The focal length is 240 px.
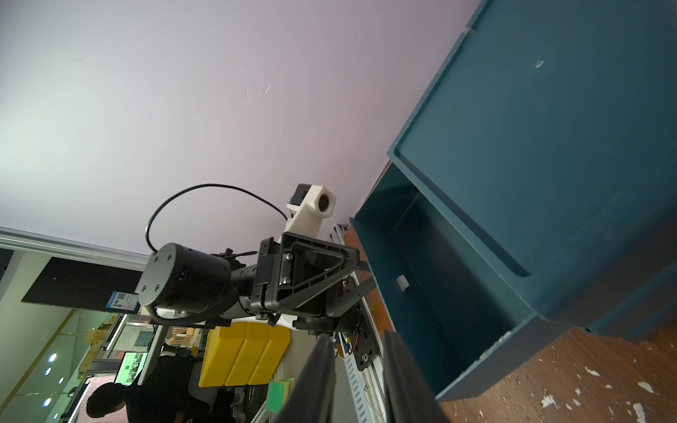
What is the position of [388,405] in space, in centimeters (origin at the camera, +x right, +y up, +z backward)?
(1.2, -4.8, -6.3)

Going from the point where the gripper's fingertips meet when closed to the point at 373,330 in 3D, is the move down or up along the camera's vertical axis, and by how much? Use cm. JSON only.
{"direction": "down", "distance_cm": 17.6}

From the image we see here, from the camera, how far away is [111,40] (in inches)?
18.08

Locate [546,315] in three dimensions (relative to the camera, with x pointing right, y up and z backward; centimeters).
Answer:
(9.3, -4.4, -10.8)

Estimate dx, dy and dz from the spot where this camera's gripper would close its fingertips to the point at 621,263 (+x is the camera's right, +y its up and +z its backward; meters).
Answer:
(0.113, 0.031, -0.001)

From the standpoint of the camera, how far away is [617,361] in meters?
0.225

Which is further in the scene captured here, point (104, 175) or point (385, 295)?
point (104, 175)

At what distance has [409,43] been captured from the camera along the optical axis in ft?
1.848

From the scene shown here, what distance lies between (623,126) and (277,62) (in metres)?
0.571

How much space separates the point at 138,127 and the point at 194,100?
0.463 ft

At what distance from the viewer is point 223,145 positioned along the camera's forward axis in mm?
591

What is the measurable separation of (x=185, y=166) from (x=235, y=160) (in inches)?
4.75

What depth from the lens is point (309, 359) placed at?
81 millimetres

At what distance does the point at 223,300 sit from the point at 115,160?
0.540 metres

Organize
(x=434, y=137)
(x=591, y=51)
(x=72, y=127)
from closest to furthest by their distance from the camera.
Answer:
(x=591, y=51), (x=434, y=137), (x=72, y=127)

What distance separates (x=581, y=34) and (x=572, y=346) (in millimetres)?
281

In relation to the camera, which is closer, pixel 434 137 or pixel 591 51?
pixel 591 51

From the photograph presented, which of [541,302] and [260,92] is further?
[260,92]

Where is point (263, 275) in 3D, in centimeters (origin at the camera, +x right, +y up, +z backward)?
(-7.8, -5.9, -23.4)

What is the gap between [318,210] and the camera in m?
0.290

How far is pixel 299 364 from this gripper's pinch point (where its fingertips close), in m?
0.650

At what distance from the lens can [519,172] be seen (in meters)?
0.137

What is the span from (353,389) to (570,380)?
37.3cm

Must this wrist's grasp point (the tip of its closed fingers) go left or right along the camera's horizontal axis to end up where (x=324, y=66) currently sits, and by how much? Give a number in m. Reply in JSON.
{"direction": "left", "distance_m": 0.043}

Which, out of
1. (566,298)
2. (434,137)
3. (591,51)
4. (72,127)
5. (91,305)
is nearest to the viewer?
(566,298)

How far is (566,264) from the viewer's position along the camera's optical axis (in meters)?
0.105

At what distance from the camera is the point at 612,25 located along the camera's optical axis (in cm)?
12.0
